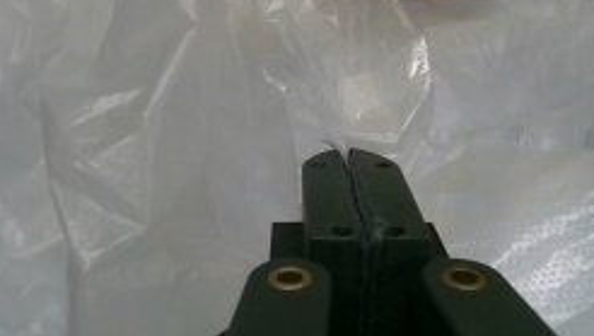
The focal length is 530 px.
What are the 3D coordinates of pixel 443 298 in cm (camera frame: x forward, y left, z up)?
(6.9, -1.9, -1.7)

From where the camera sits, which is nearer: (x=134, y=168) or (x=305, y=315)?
(x=305, y=315)

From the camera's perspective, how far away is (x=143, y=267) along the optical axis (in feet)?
0.514

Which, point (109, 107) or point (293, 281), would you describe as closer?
point (293, 281)

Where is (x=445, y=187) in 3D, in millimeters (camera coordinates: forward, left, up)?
(178, -50, -7)

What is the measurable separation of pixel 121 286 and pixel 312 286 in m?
0.096

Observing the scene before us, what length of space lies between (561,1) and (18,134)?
0.222 metres

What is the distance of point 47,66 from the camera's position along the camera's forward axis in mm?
199

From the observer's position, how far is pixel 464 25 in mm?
213

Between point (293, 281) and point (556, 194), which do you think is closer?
point (293, 281)

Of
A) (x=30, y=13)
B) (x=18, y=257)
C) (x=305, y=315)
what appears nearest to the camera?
(x=305, y=315)

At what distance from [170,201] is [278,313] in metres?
0.109

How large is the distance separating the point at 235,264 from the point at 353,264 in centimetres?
8.4

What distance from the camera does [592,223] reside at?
17.1 cm

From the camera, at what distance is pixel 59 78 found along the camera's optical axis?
19.6cm

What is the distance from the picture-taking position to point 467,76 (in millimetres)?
201

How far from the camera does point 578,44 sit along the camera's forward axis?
21.1 centimetres

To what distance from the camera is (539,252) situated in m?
0.166

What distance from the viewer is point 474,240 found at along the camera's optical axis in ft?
0.551

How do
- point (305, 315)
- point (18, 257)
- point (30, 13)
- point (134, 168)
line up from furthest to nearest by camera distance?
point (30, 13)
point (134, 168)
point (18, 257)
point (305, 315)

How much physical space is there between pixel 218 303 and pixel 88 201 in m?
0.055

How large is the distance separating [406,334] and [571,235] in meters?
0.114

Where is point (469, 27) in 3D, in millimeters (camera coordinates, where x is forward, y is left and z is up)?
(213, -70, 57)
